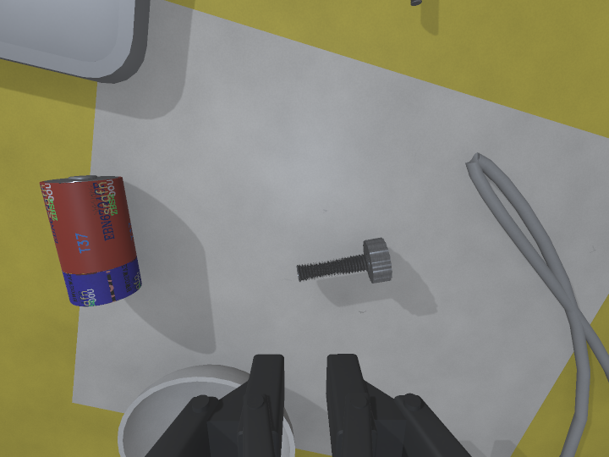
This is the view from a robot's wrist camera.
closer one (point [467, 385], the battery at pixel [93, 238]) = the battery at pixel [93, 238]
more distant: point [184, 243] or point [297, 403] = point [297, 403]
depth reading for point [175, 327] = 185 mm
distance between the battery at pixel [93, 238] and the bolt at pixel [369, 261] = 136 mm
